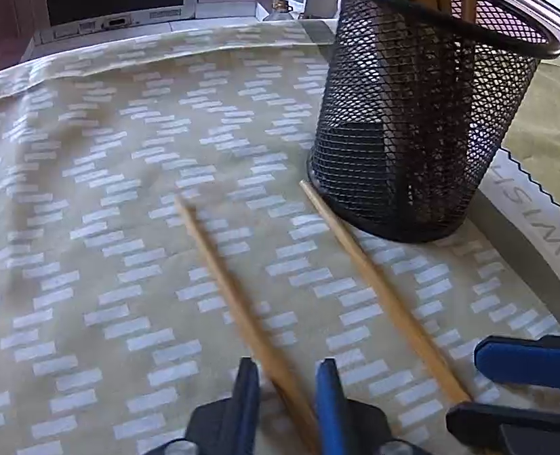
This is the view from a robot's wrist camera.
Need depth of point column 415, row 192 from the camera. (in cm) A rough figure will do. ~16 centimetres
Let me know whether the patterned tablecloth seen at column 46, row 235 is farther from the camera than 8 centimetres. yes
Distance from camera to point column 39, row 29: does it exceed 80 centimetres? yes
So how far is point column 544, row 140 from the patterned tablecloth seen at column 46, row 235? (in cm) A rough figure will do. ~31 centimetres
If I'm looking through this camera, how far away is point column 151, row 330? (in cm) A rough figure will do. ~13 centimetres
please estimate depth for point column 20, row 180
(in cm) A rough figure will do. ~17 centimetres
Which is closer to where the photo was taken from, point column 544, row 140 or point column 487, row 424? point column 487, row 424
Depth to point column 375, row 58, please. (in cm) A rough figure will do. ~13 centimetres
